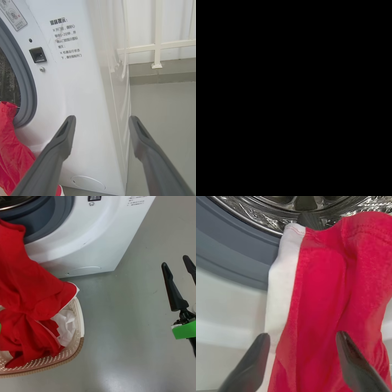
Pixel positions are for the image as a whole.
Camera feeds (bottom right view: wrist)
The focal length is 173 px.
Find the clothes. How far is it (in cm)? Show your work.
Pixel: (322, 300)
Edge pixels: (265, 317), (381, 334)
Size in pixels = sqrt((381 - 265)^2 + (334 - 317)^2) = 117 px
Real size ≈ 9.2 cm
Depth = focal length * real size / size in pixels = 173 * 9.2 / 117 = 13.6 cm
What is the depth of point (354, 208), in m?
0.380
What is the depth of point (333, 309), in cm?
14.0
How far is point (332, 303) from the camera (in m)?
0.139
